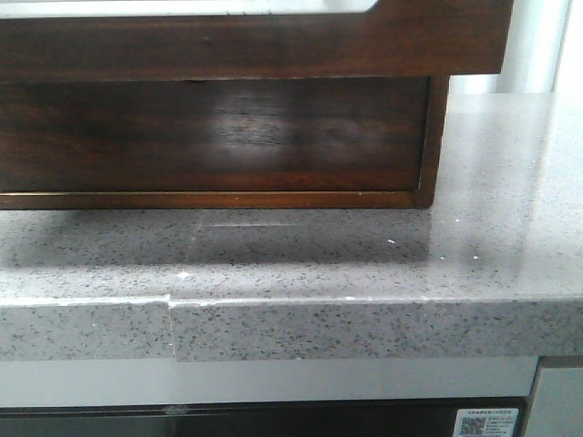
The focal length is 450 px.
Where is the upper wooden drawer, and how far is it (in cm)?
(393, 37), 20.5 cm
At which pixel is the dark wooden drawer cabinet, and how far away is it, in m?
(90, 120), 0.322 m
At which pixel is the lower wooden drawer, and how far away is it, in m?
(298, 134), 0.327 m
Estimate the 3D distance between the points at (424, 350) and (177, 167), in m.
0.211
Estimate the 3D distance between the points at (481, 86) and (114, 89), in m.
0.705
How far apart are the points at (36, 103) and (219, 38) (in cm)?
18.5
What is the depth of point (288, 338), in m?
0.245
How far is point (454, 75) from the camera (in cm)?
20.8
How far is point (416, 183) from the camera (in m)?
0.339
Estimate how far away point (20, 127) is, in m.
0.322
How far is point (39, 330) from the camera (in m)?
0.245
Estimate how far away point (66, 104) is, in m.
0.317
